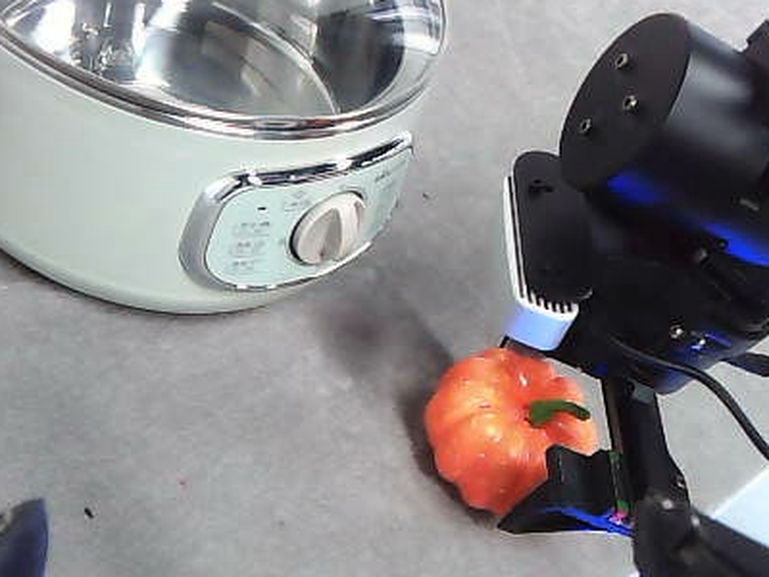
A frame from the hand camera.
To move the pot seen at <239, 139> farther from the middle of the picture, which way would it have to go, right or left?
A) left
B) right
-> A
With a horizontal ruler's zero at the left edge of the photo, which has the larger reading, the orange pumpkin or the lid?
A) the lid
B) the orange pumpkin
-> B
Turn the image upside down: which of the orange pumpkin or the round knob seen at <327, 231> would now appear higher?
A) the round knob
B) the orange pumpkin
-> B
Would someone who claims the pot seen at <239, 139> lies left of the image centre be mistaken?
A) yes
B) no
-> B
